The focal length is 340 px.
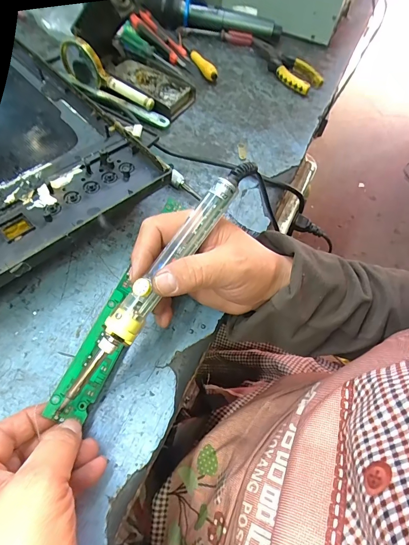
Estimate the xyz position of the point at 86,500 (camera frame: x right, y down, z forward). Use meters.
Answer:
(-0.085, 0.164, 0.244)

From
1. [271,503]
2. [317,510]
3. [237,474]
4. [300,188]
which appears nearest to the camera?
[317,510]

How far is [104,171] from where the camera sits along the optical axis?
34.1cm

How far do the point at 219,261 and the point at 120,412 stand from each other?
14.8 cm

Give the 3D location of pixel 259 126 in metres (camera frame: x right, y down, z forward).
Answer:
(0.078, -0.208, 0.485)

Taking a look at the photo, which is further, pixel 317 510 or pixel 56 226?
pixel 56 226

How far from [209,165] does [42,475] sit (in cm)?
35.6

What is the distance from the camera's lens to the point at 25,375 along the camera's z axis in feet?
0.94

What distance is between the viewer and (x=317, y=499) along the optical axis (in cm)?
21.2

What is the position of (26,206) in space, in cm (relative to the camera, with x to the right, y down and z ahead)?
(-16.3, -6.0, 31.0)

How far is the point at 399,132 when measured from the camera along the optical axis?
2.13 meters

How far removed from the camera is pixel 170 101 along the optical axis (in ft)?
1.61

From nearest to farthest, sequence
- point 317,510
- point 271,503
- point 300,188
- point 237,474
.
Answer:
1. point 317,510
2. point 271,503
3. point 237,474
4. point 300,188

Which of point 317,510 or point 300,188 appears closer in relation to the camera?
point 317,510

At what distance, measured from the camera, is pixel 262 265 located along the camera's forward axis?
10.68 inches

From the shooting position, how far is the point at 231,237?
27.1cm

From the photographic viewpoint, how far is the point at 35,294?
325 mm

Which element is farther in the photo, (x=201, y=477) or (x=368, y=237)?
(x=368, y=237)

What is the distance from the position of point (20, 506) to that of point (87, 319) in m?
0.16

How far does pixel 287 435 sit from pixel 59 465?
7.07 inches

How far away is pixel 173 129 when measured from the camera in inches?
18.23

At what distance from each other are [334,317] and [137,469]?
214mm

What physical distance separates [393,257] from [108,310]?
1481mm
